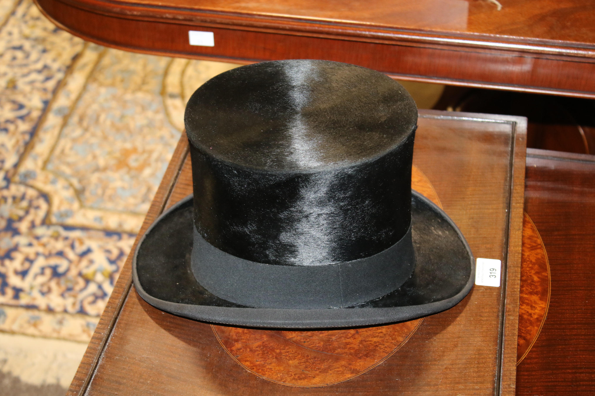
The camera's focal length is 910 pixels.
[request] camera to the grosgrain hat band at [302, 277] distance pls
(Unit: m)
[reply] around 0.756 meters
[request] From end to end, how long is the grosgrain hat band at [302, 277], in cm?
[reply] around 18.0 centimeters
